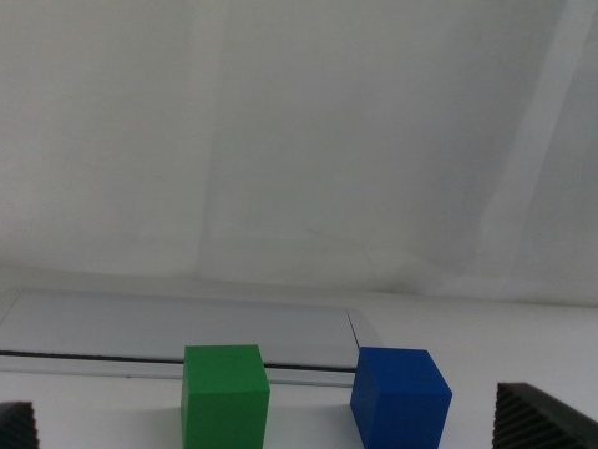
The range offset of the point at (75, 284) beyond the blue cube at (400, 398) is 18.1cm.
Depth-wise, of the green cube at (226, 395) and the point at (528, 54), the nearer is the green cube at (226, 395).
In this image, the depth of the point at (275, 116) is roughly 50.7cm.
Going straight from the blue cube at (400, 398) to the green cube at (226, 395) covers 10.6cm.
